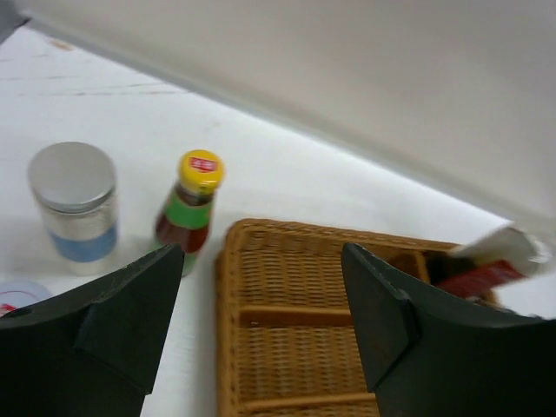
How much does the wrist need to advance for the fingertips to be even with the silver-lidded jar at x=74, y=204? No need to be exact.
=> 7cm from the fingertips.
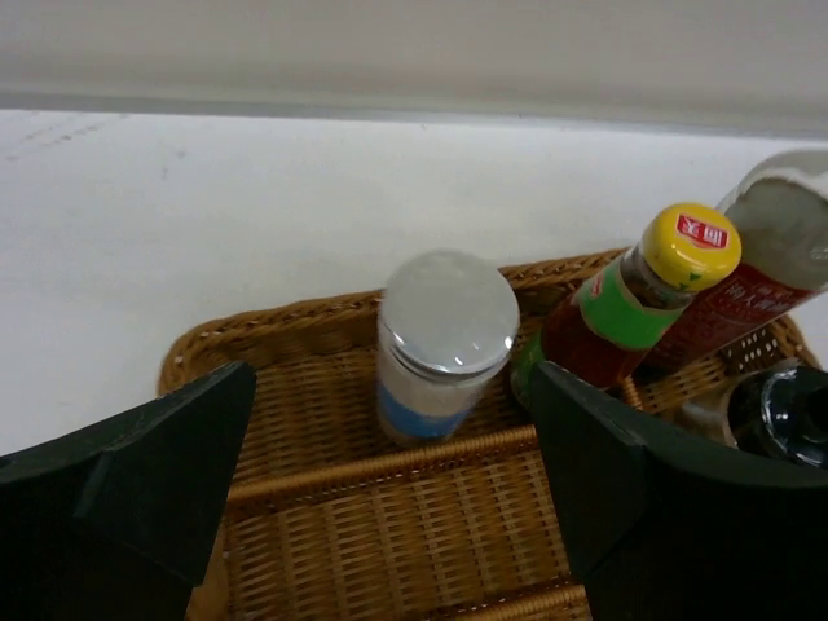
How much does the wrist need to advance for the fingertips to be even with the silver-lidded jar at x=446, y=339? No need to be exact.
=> 4cm from the fingertips.
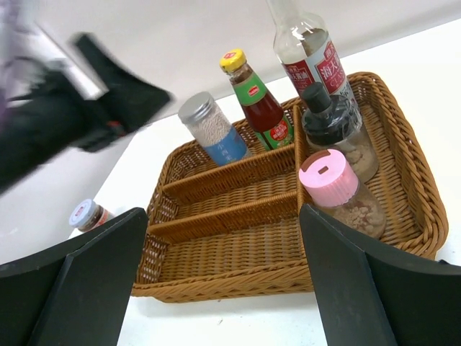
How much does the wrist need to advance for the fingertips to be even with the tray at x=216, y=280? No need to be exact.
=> 3cm from the fingertips.
